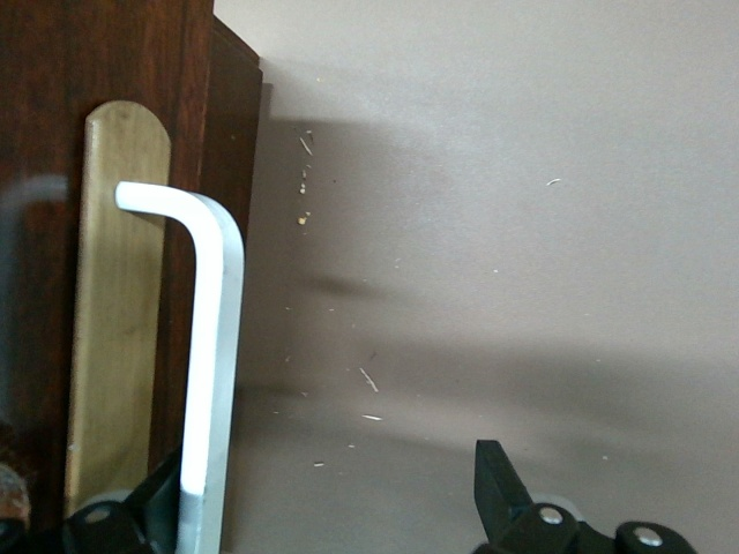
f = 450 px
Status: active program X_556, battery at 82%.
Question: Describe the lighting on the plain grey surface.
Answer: The lighting is soft and uneven, with blurry shadows falling across the surface.

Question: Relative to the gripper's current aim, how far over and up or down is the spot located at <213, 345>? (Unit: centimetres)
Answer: 3.0 cm to the left / 5.0 cm up

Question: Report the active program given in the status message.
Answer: The active program is X_556.

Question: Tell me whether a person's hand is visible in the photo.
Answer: No, there is no person's hand in view.

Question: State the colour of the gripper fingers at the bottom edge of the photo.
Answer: Black

